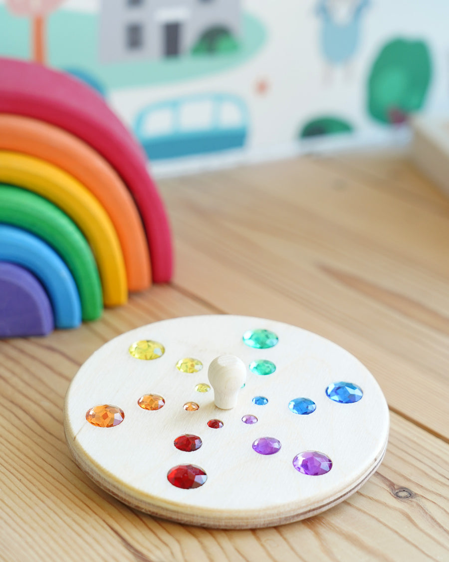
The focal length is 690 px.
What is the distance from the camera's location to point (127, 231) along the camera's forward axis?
62 centimetres

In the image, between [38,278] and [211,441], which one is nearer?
[211,441]

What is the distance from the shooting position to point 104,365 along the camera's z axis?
481mm

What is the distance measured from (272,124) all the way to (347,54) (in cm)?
15

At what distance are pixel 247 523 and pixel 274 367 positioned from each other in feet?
0.41

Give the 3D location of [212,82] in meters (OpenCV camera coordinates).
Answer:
(-0.02, -0.26, 0.91)

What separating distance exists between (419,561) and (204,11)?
70 centimetres

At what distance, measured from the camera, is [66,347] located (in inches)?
22.5

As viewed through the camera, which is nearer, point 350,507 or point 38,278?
point 350,507

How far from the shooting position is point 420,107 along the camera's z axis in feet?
3.59

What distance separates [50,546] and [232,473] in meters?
0.11

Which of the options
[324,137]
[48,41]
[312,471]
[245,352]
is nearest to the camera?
[312,471]

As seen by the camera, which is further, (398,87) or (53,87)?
(398,87)

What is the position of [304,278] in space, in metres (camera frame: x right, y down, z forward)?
(0.08, 0.00, 0.70)

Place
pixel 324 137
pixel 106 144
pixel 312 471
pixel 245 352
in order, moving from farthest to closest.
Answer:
pixel 324 137, pixel 106 144, pixel 245 352, pixel 312 471

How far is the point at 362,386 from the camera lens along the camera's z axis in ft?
1.54

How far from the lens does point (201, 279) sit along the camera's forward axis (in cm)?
68

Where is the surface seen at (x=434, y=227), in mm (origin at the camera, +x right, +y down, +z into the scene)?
(248, -64, 819)

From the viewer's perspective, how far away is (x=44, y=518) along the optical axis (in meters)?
0.40

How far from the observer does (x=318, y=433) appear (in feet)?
1.41

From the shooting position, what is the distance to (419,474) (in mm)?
444

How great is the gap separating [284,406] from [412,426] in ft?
0.34

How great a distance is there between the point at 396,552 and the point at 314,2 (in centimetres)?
75
